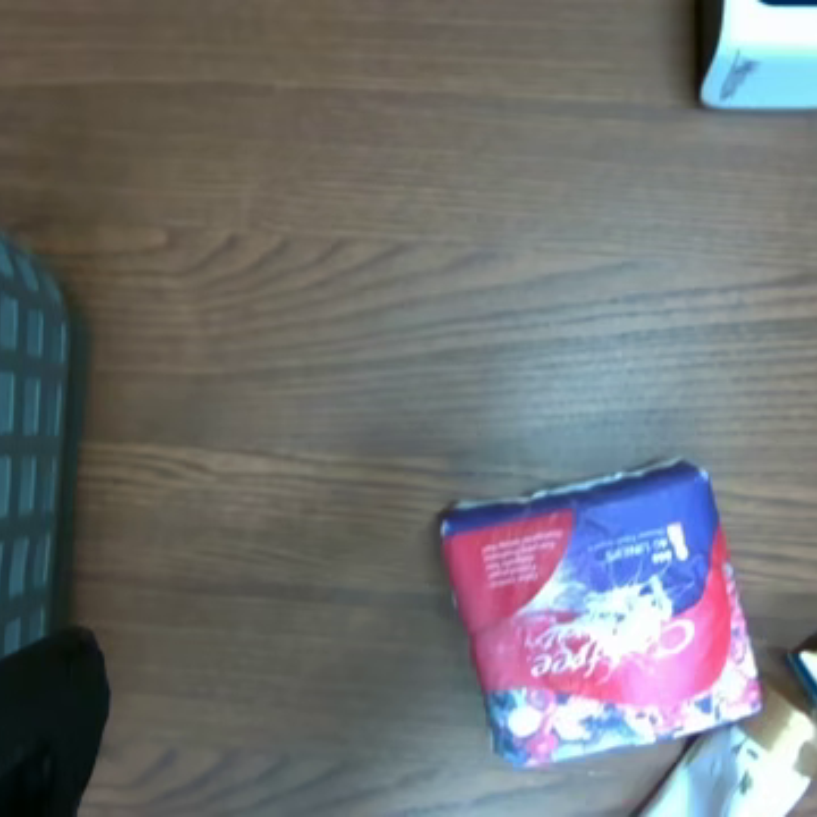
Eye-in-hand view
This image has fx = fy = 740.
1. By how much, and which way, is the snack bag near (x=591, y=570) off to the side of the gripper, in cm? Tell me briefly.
Just about 5.3 centimeters right.
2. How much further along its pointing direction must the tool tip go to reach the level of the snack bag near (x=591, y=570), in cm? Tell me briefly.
It's 20.9 centimeters.
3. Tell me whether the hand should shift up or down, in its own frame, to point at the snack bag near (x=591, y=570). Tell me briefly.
You'd move down.
